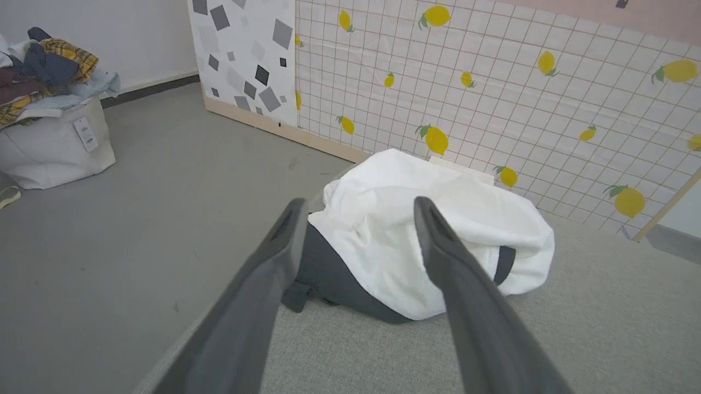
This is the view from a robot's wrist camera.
Along the viewing direction, how far away is the garment @ (x=391, y=241)?
[1] 0.254 m [2] 0.076 m [3] 0.465 m [4] 0.139 m
Answer: [1] 0.254 m
how far away is the point at (x=546, y=138) from the camera in this shot
[1] 0.785 m [2] 0.306 m [3] 1.256 m [4] 0.490 m
Answer: [1] 0.785 m
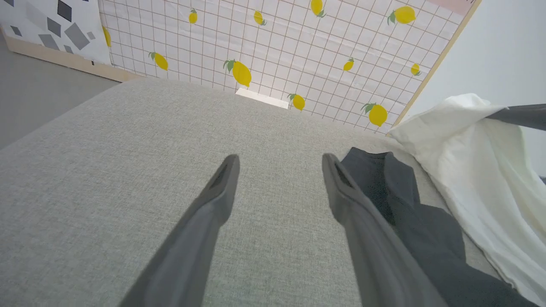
Along the viewing direction, how far away is the lemon-print panel @ (x=277, y=42)?
[1] 1.861 m [2] 1.198 m [3] 0.771 m [4] 2.889 m
Answer: [3] 0.771 m
how far away is the point at (x=304, y=88) from the camera in this shot
[1] 0.446 m [2] 1.659 m [3] 0.860 m [4] 3.198 m
Answer: [3] 0.860 m
